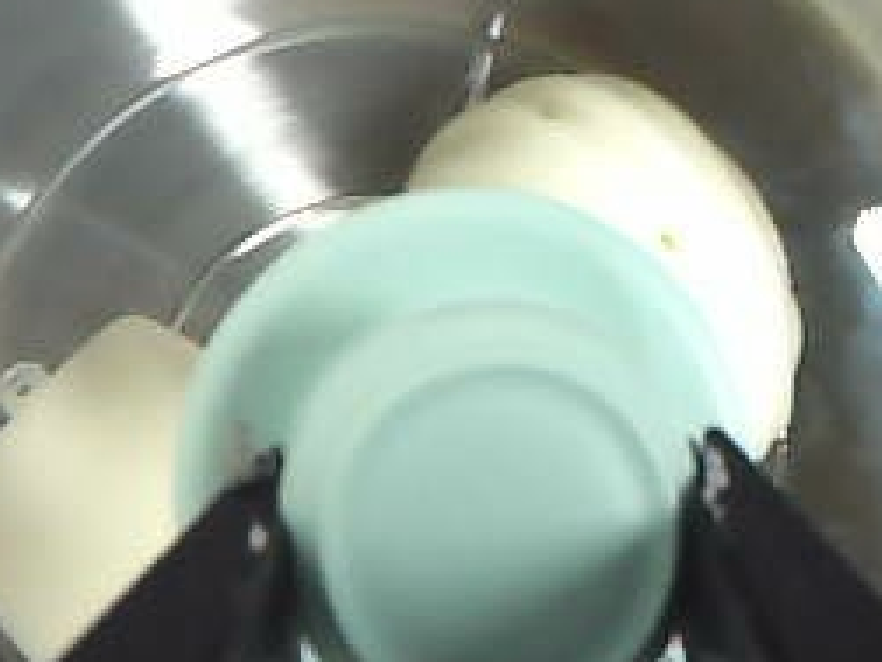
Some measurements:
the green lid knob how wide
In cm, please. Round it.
4 cm.
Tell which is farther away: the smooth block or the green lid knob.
The smooth block.
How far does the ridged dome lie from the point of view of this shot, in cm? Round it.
17 cm.
